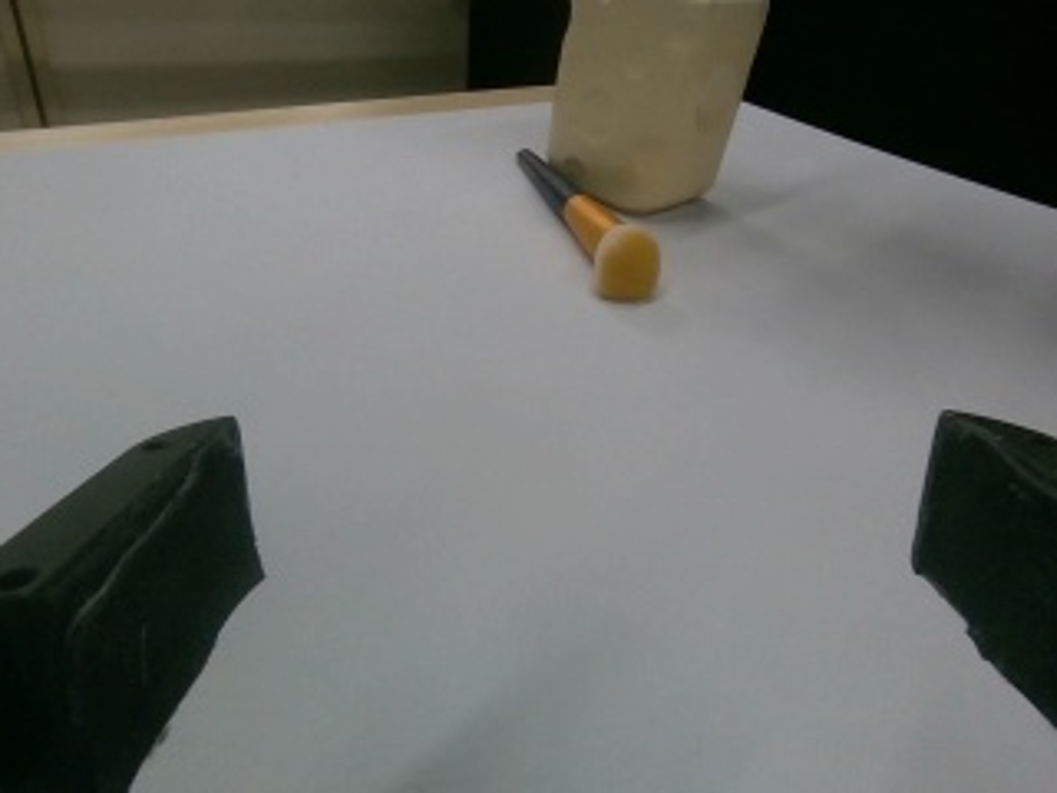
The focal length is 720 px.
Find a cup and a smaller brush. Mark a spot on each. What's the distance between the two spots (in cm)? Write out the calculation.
Cup: pixel (652, 90), depth ≈ 34.9 cm
Smaller brush: pixel (592, 229), depth ≈ 33.5 cm
Gap across the image ≈ 7.8 cm
Depth gap = 34.9 − 33.5 = 1.4 cm
Straight-line distance = √(gap across the image² + depth gap²) = √(7.8² + 1.4²) = 7.9 cm
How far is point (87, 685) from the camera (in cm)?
6.1
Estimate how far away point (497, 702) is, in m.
0.156
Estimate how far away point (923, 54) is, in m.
0.752
